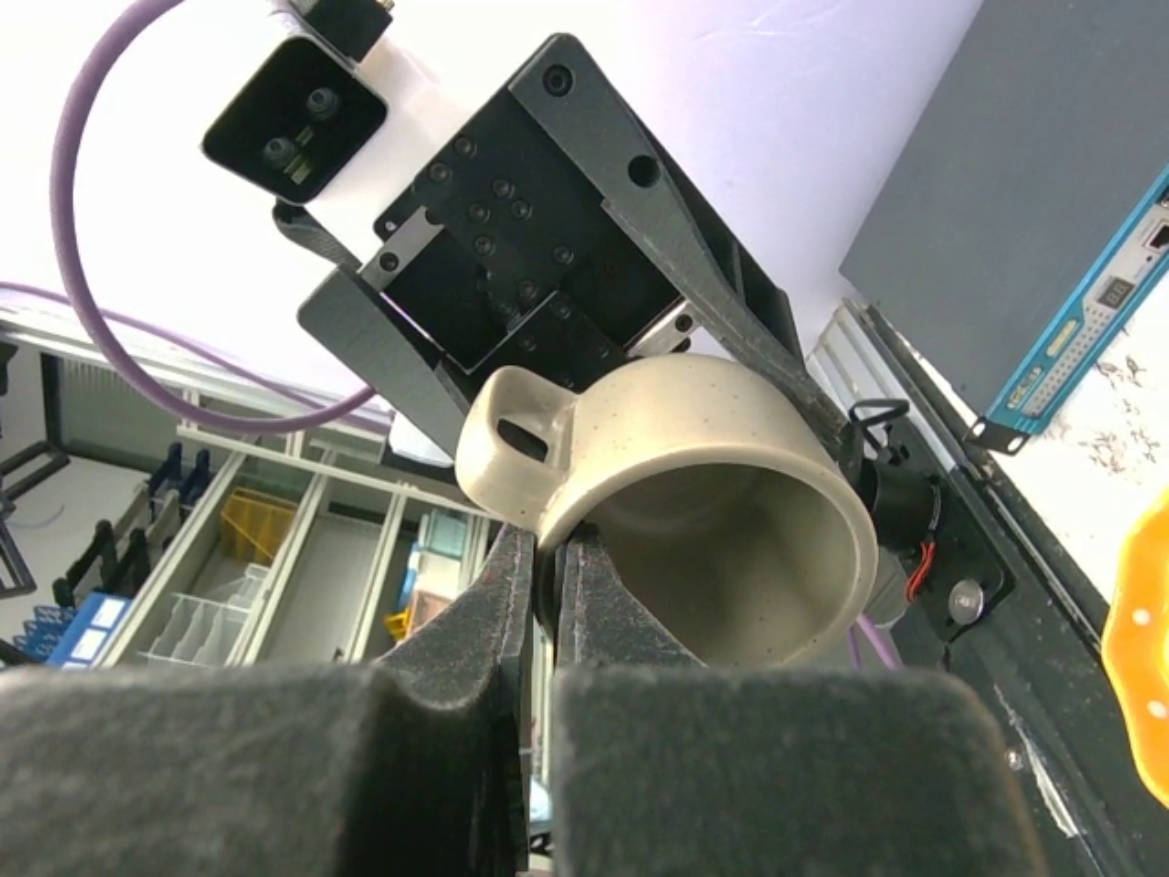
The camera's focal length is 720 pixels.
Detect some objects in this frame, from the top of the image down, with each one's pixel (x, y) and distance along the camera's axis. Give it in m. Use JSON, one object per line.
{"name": "blue network switch", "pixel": [1021, 221], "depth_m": 0.476}
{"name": "yellow storage bin", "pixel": [254, 525], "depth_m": 2.599}
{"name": "clear plastic bin", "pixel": [200, 631], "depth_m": 2.205}

